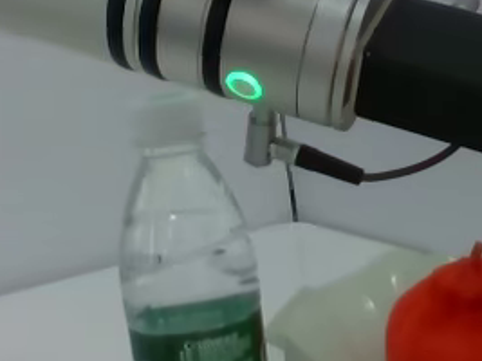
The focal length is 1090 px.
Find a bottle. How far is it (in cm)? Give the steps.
Location: (188, 253)
Endpoints: (127, 312), (259, 295)
Span in pixels = √((259 − 127)² + (312 − 295)²) = 133 px
Physical span ≈ 5.8 cm
Depth = focal length × physical span / span in pixels = 1090 × 5.8 / 133 = 47.5 cm
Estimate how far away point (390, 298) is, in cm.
59.8
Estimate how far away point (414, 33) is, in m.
0.374
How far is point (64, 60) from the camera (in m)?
0.889
